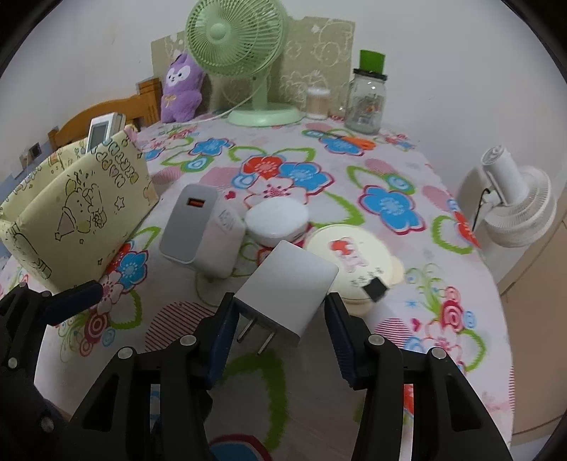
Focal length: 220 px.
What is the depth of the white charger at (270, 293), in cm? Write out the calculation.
Physical span ≈ 3.8 cm
Edges: (247, 279), (311, 318)
Apparent span = √((311 − 247)² + (318 − 279)²) = 75 px
Depth = focal length × physical span / apparent span = 220 × 3.8 / 75 = 11.1 cm
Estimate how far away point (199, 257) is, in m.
0.110
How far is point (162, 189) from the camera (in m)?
0.238
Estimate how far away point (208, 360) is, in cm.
6.9
